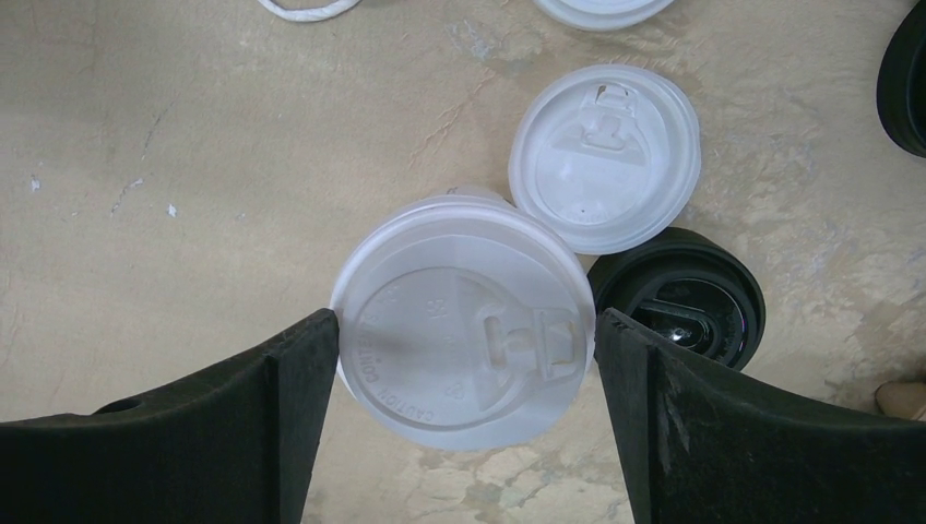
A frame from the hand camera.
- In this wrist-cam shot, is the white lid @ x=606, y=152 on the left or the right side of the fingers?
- Right!
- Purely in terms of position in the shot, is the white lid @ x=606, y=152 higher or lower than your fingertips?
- Higher
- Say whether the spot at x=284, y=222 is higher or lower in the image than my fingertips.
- Higher
